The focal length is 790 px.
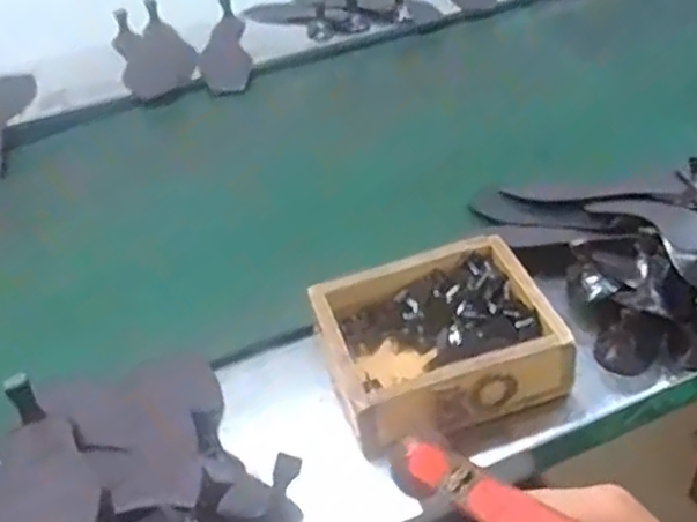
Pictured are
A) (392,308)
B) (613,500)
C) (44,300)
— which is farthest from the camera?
(44,300)

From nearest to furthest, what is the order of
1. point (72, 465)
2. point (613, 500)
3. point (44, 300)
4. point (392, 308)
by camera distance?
point (613, 500), point (72, 465), point (392, 308), point (44, 300)

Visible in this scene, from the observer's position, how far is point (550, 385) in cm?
61.8

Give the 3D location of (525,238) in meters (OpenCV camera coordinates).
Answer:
(0.180, -0.023, 0.784)

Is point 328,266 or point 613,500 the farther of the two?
point 328,266

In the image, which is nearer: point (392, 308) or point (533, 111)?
point (392, 308)

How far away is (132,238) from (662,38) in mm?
840

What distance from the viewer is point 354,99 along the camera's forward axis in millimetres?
1239

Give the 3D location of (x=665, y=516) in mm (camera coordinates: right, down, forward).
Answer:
(575, 464, 1399)

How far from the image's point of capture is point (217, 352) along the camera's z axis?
1244 millimetres

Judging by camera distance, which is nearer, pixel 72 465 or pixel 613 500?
pixel 613 500

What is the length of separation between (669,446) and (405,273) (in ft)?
3.22

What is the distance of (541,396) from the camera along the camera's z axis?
0.62 metres

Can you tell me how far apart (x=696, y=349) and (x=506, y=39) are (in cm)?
70.7

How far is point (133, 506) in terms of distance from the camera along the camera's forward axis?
0.53 metres

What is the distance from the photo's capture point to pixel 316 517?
0.65 meters

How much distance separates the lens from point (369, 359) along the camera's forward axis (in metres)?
0.67

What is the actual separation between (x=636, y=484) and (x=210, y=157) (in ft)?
3.13

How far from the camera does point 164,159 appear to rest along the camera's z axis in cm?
119.6

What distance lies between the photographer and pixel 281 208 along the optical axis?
4.082ft

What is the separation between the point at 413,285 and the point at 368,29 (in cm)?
65.7

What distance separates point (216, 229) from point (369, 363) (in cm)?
62.4

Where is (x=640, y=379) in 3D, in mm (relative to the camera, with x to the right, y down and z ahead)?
(240, 97, 632)
